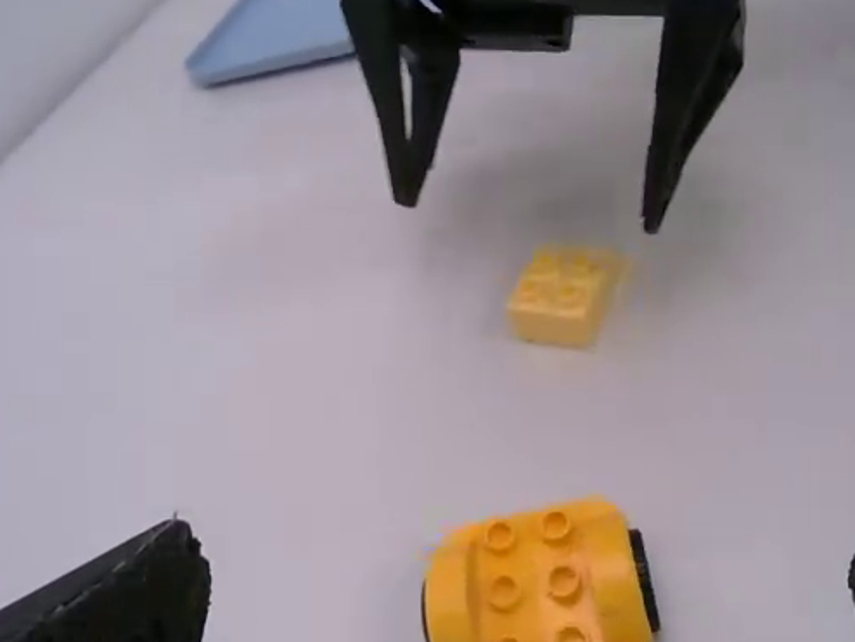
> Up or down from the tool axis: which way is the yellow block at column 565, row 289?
Down.
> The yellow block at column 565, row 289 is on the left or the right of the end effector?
Right.
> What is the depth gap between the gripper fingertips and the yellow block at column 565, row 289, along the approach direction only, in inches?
About 6.3 in.
